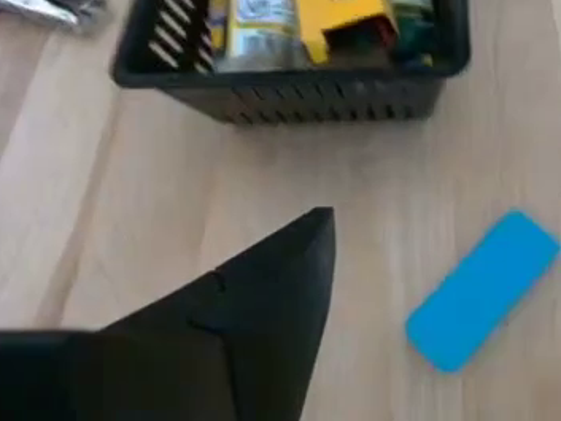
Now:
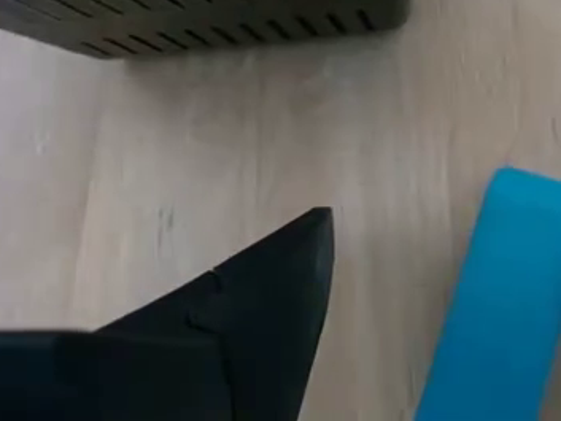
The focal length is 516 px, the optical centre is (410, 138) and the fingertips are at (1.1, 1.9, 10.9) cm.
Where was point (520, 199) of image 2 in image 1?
[512, 230]
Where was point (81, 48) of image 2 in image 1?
[221, 117]
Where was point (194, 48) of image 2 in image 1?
[289, 122]
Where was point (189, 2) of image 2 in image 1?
[310, 97]
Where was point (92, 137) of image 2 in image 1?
[211, 176]
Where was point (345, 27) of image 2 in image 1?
[394, 115]
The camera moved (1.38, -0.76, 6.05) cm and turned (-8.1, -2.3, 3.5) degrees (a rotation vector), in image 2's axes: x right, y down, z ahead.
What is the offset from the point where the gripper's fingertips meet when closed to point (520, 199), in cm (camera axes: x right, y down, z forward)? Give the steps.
Match in image 1: (512, 230)
Lens distortion: small
Without the rotation = (512, 230) rotated by (8.1, 2.3, -3.5) degrees = (535, 150)
Shift in y = 150 - 199 = -49 px
Pixels from centre = 150 - 138 = 12 px
Depth = (focal length * move down - pixels from centre * move ahead) / shift = (516 * (-0.76) - 12 * 6.05) / (-49) = (-392.16 - 72.6) / (-49) = -464.76 / (-49) = 9.5 cm
Right of the camera = (x - centre x) * depth / focal length = (520 - 410) * 9.5 / 516 = 2.0 cm
Down from the camera = (y - centre y) * depth / focal length = (199 - 138) * 9.5 / 516 = 1.1 cm
Offset = (right, down, depth) - fingertips = (2.0, 1.1, 9.5) - (1.1, 1.9, 10.9) = (0.9, -0.8, -1.4) cm
Between the fingers? maybe
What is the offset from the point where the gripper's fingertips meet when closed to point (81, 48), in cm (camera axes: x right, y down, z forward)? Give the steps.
Match in image 1: (221, 117)
Lens distortion: small
Without the rotation = (221, 117) rotated by (8.1, 2.3, -3.5) degrees = (239, 55)
Shift in x = 239 - 81 = 158 px
Pixels from centre = 239 - 410 = -171 px
Depth = (focal length * move right - pixels from centre * move ahead) / shift = (516 * 1.38 - (-171) * 6.05) / 158 = (712.08 - (-1034.55)) / 158 = 1746.63 / 158 = 11.1 cm
Right of the camera = (x - centre x) * depth / focal length = (81 - 410) * 11.1 / 516 = -7.1 cm
Down from the camera = (y - centre y) * depth / focal length = (48 - 138) * 11.1 / 516 = -1.9 cm
Offset = (right, down, depth) - fingertips = (-7.1, -1.9, 11.1) - (1.1, 1.9, 10.9) = (-8.2, -3.8, 0.2) cm
Between the fingers? no
